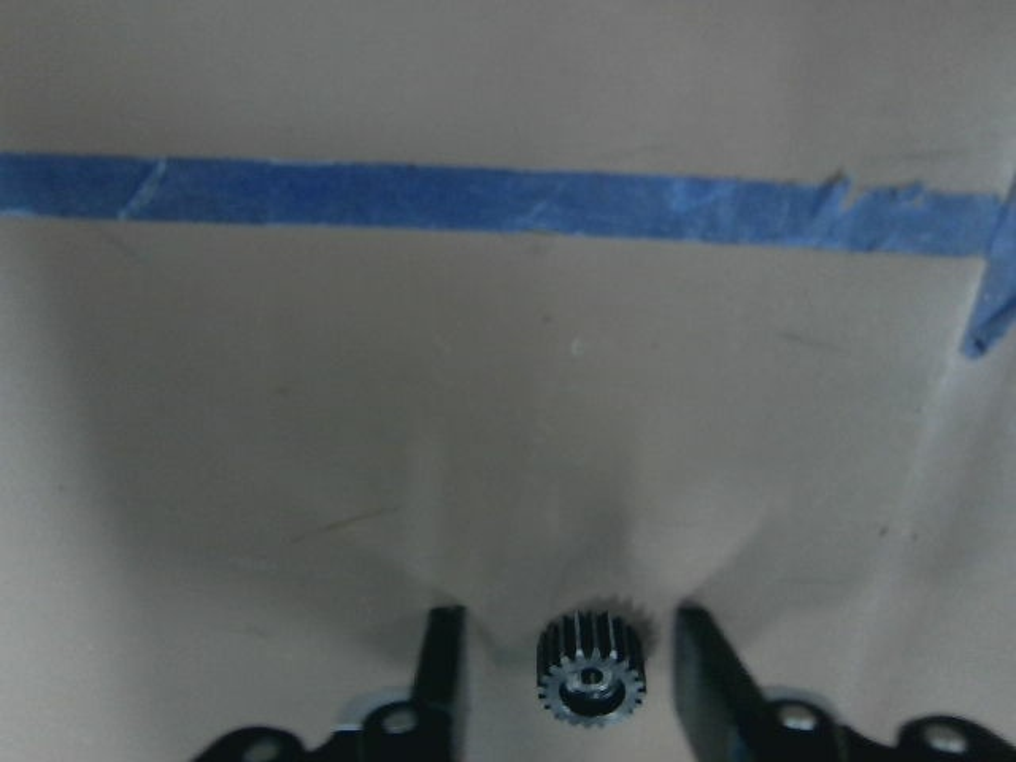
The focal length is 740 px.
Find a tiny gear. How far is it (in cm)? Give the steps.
Pixel: (591, 667)
Edge pixels: (591, 611), (591, 726)
Size in the image = 726 − 611 = 115 px
Actual size ≈ 2.3 cm
Distance from the camera = focal length × actual size / size in the image = 740 × 2.3 / 115 = 14.8 cm
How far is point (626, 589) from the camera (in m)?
0.148
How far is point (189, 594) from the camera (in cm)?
15.1
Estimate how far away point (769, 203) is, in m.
0.116
